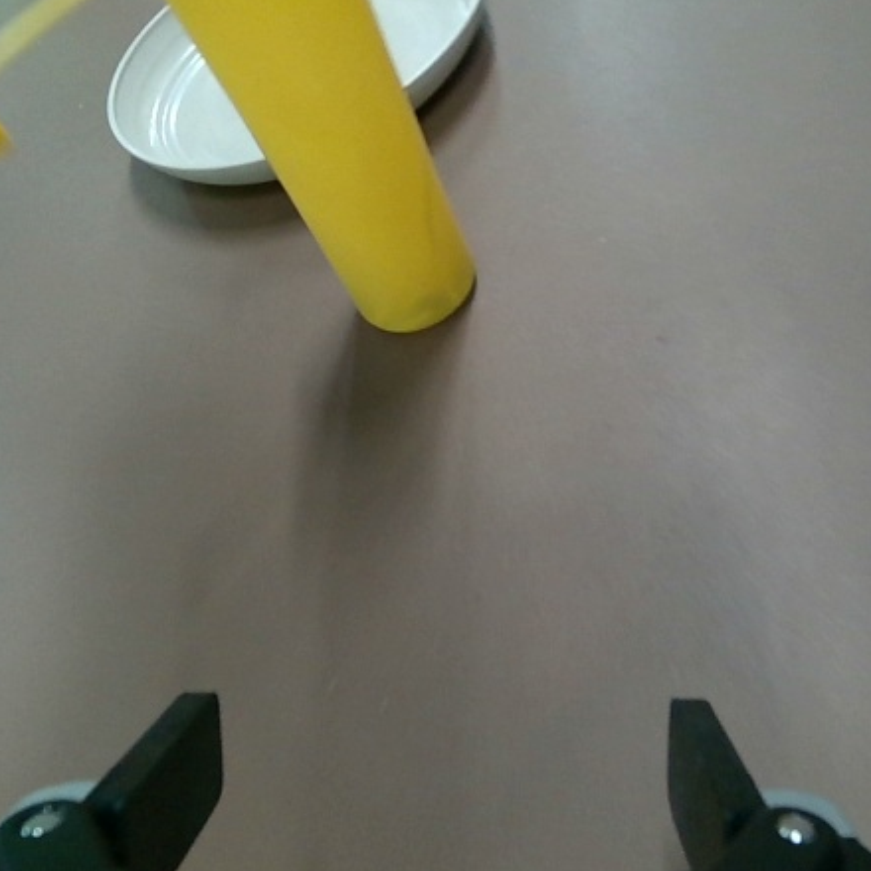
Query: Relative to where the hand is now, is the yellow bottle seen at (284, 28) left or right?
Result: left
Query: Going 6 centimeters along the direction the fingers point: short of the yellow bottle seen at (284, 28) still?
Result: no
Query: In the picture from the camera on the wrist, what's the up/down difference between the yellow bottle seen at (284, 28) and the gripper's direction line?
Result: up by 15.1 centimeters
